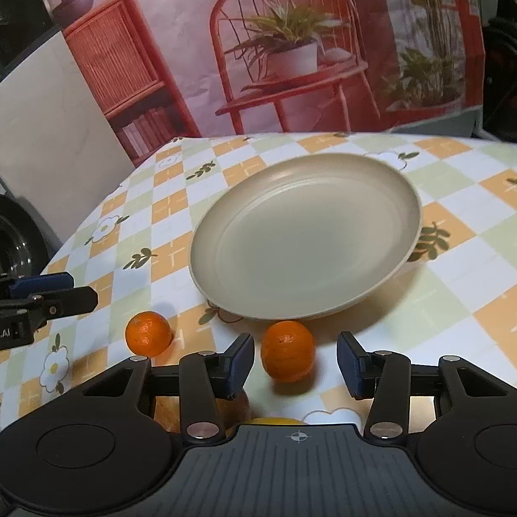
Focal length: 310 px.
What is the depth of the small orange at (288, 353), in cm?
18.2
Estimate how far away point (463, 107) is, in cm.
93.3
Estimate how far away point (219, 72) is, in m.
0.682
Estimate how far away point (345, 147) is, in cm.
36.6
